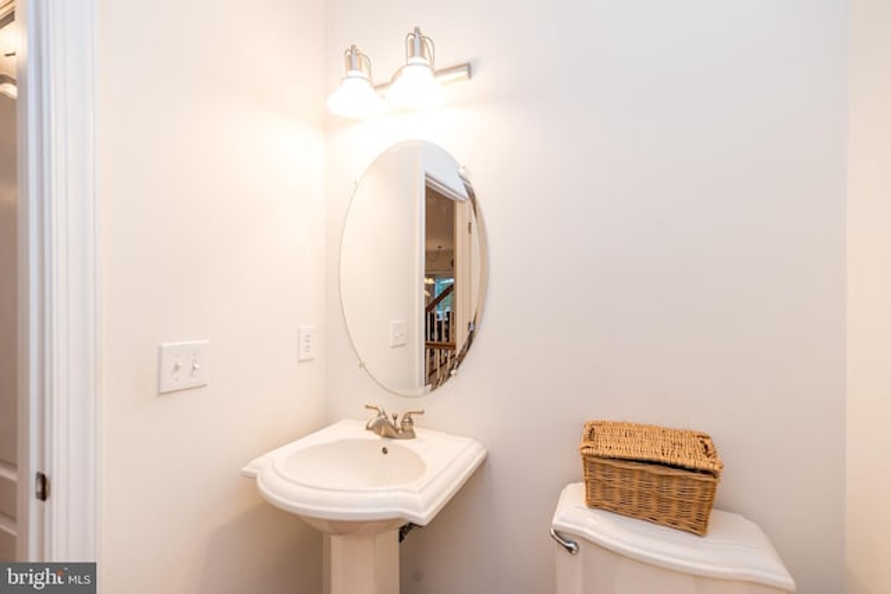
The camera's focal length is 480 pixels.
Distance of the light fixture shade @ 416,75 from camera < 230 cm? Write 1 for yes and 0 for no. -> 1
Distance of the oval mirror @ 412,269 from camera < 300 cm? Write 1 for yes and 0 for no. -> 1
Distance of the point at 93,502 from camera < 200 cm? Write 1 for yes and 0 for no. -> 1
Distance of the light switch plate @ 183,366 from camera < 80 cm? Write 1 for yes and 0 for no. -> 0
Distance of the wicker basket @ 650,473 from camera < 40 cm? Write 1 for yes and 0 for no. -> 0
